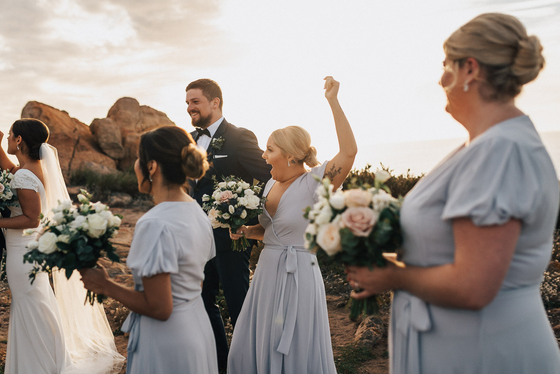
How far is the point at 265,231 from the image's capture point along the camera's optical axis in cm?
381

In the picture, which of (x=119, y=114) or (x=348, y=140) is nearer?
(x=348, y=140)

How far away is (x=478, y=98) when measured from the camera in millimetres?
1701

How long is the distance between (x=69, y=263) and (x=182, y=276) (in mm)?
619

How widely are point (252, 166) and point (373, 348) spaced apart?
9.18 feet

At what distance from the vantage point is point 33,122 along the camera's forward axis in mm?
4014

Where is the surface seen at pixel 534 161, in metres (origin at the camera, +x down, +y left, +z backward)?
(-0.10, -0.97, -1.55)

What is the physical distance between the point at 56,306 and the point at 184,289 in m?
2.58

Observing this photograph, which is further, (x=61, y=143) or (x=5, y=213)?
(x=61, y=143)

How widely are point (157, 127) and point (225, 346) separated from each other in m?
3.13

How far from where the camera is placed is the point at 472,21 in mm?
1688

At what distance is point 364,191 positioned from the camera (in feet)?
6.14

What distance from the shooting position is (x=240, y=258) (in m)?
4.37

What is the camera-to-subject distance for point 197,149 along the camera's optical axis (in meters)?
2.34

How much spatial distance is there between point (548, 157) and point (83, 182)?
15814mm

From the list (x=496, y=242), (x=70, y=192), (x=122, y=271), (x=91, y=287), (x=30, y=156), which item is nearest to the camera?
(x=496, y=242)

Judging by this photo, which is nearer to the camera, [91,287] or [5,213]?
[91,287]

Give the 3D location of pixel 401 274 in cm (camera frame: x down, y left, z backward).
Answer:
(38, -53, -175)

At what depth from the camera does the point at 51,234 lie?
7.53 ft

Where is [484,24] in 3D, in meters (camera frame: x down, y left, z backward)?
(-0.66, -0.83, -1.62)

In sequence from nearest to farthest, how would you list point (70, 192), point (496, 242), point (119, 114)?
point (496, 242) → point (70, 192) → point (119, 114)

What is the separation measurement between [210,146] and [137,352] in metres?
2.70

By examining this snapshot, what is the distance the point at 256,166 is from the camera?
4.59 metres
